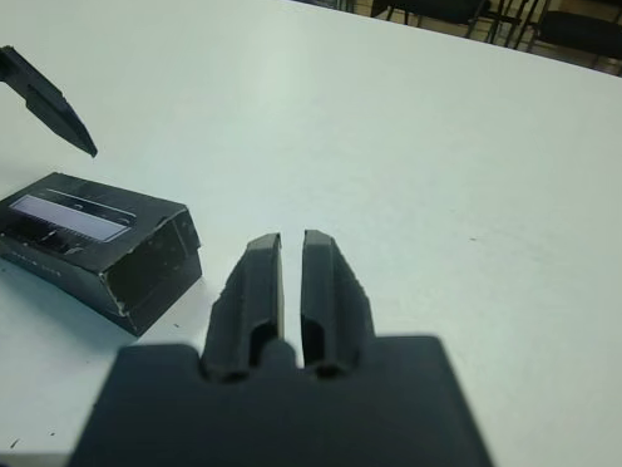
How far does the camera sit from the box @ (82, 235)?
Somewhere near 171mm.
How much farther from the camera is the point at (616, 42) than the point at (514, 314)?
1846mm more distance.
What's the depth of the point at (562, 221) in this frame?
That's 278mm.
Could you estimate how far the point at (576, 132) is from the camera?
Around 384mm.
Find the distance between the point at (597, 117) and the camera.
Its depth is about 416mm.
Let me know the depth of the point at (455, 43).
Looks like 561mm.
